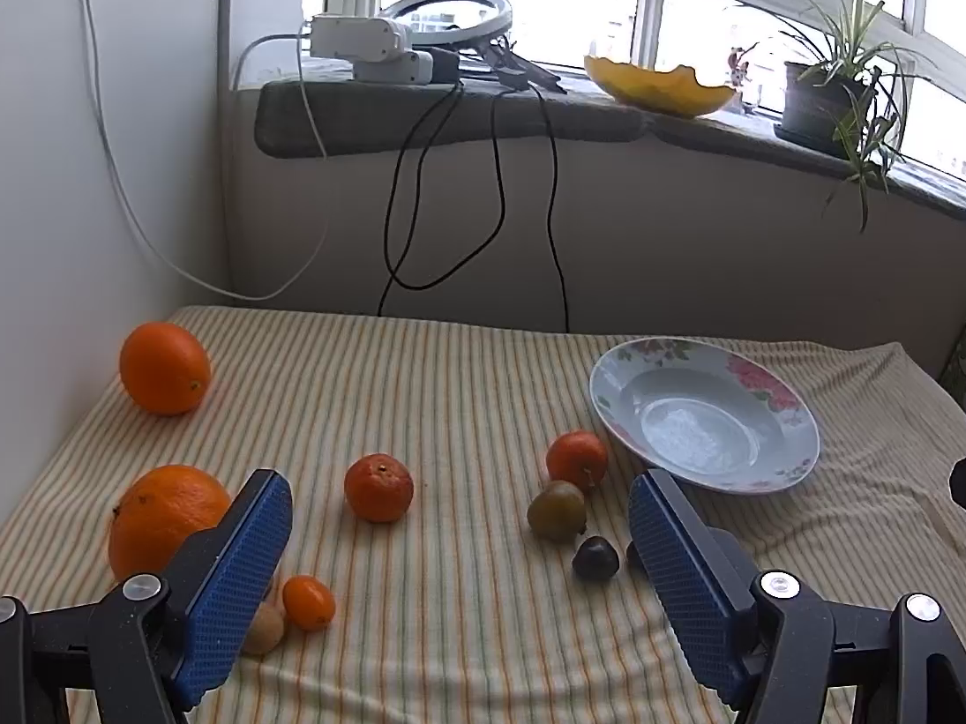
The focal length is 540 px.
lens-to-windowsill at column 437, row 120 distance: 533mm
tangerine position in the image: column 379, row 488
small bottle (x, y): not in this picture
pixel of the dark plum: column 597, row 558
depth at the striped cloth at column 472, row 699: 197mm
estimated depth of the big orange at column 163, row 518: 199mm
